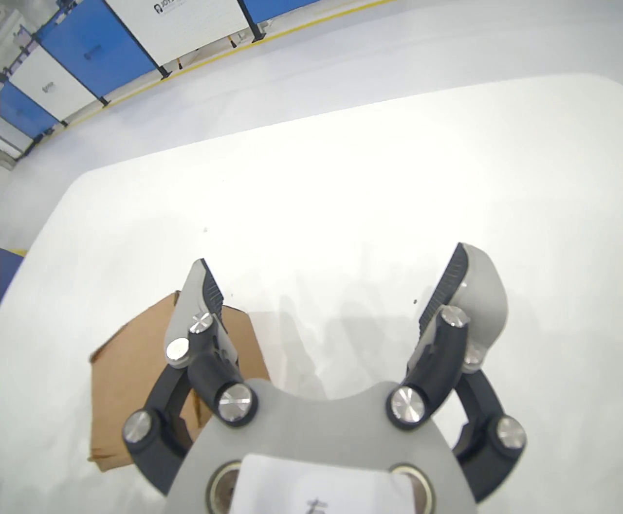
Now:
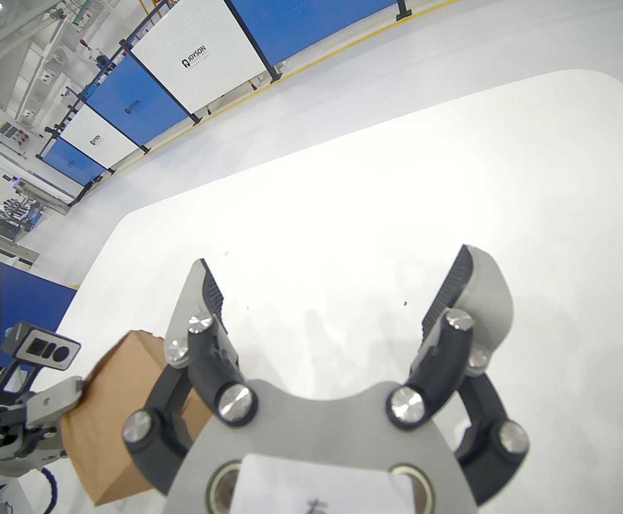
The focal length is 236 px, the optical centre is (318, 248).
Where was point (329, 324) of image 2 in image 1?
[321, 312]
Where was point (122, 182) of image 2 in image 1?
[77, 137]
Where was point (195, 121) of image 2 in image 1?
[164, 75]
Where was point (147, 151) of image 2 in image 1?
[106, 103]
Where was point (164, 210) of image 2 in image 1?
[128, 173]
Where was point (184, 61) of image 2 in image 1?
[156, 6]
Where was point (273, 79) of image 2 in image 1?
[256, 38]
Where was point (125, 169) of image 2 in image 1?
[81, 123]
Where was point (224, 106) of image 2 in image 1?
[197, 61]
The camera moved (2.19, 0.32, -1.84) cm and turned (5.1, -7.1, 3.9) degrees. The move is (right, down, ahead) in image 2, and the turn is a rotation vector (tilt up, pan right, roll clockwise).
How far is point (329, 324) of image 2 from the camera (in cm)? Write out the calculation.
Same point in image 1: (321, 312)
Lens distortion: small
Corrected for the turn = (321, 312) rotated by (-5.1, 7.1, -3.9) degrees = (356, 335)
Disparity in x = 356 - 329 = 27 px
Pixels from centre = 356 - 318 = 38 px
Depth = (focal length * move right - pixels from centre * move ahead) / disparity = (236 * 2.19 - 38 * (-1.84)) / 27 = (516.84 - (-69.92)) / 27 = 586.76 / 27 = 21.7 cm
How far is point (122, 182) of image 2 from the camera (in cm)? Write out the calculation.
Same point in image 1: (77, 137)
Lens distortion: too large to triangulate
Estimated depth ~ 377.3 cm
